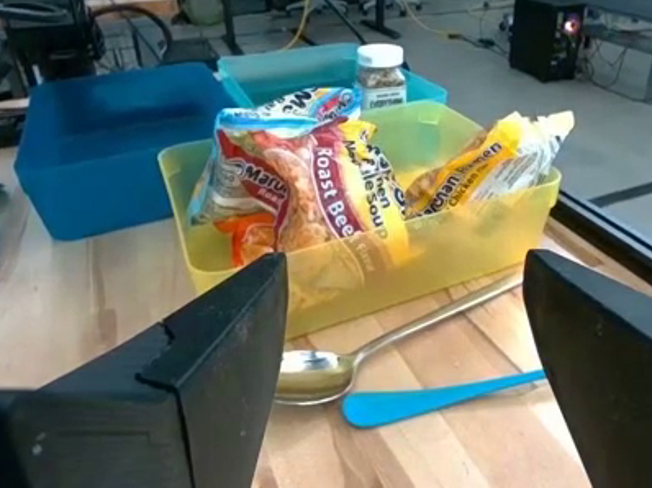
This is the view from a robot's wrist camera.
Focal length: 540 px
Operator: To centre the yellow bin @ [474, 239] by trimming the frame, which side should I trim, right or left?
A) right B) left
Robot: B
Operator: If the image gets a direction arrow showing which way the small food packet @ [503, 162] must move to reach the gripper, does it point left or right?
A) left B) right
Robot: A
